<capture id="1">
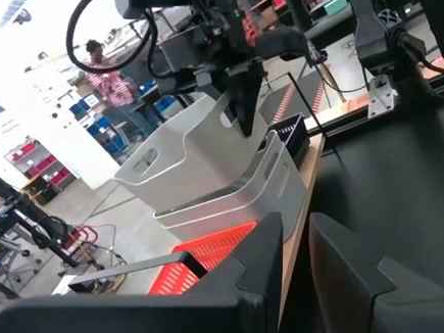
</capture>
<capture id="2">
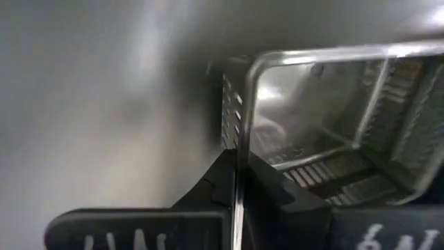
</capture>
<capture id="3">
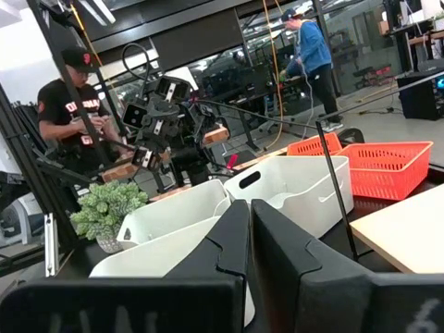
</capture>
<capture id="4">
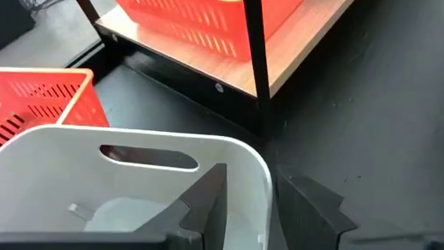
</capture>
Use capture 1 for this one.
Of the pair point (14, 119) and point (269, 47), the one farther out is point (14, 119).
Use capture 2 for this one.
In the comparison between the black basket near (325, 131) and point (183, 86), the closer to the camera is point (183, 86).
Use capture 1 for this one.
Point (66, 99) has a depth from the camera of 5.2 metres.
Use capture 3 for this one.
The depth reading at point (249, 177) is 0.6 metres.
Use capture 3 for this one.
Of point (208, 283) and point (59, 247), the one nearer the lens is point (208, 283).
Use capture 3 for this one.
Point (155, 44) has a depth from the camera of 5.3 metres.
